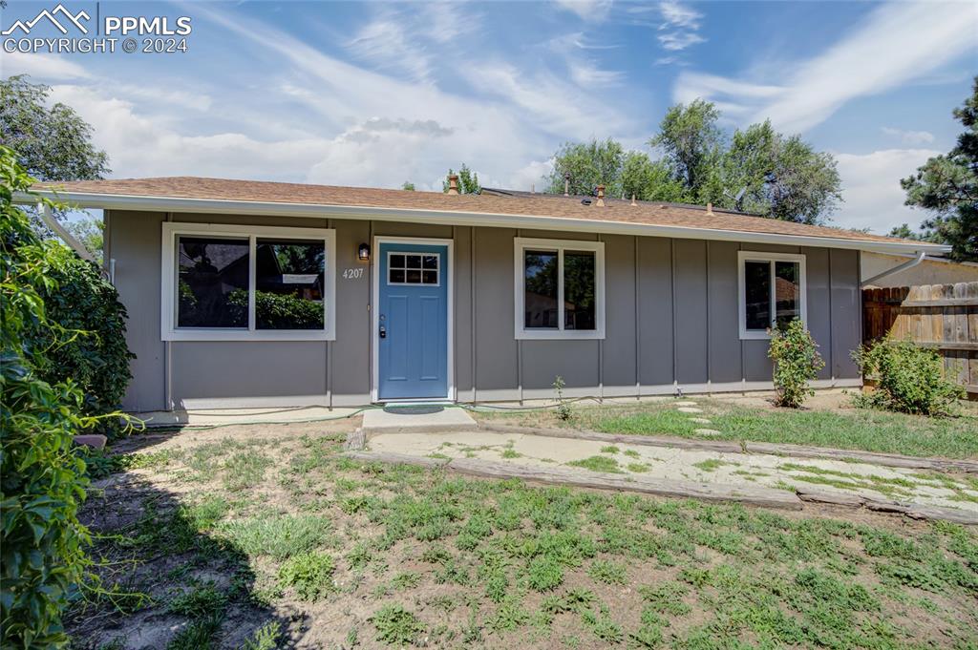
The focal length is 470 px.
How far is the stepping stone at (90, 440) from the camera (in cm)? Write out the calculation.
Edges: (74, 440), (106, 442)
Actual span ~ 28.4 cm
Apparent span = sqrt((106 - 74)**2 + (442 - 440)**2) = 32 px
Distance from the camera = focal length * actual span / apparent span = 470 * 28.4 / 32 = 417.1 cm
